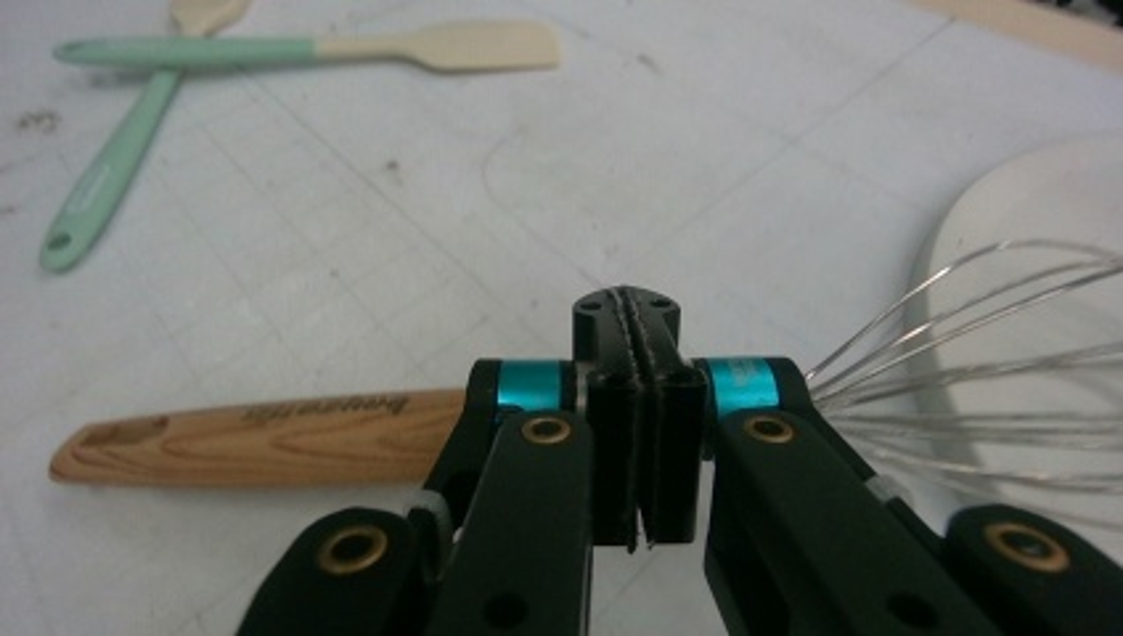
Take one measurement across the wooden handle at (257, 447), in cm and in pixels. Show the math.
True size: about 1.7 cm
Edge pixels: (255, 407), (260, 484)
Apparent size = sqrt((260 - 255)^2 + (484 - 407)^2) = 77 px
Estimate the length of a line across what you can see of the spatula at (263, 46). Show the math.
True size: about 20.8 cm
Edge pixels: (59, 46), (557, 46)
Apparent size = 557 - 59 = 498 px
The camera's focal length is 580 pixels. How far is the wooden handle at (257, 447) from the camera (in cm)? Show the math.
Distance = focal length * true size / apparent size = 580 * 1.7 / 77 = 12.8 cm
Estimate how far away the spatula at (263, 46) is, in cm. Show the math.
Distance = focal length * true size / apparent size = 580 * 20.8 / 498 = 24.2 cm
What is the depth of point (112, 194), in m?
0.198
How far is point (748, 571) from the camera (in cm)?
6.7
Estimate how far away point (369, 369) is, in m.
0.158
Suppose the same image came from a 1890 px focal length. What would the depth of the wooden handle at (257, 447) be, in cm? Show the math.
Distance = focal length * true size / apparent size = 1890 * 1.7 / 77 = 41.7 cm
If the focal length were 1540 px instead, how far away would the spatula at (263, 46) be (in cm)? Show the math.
Distance = focal length * true size / apparent size = 1540 * 20.8 / 498 = 64.3 cm
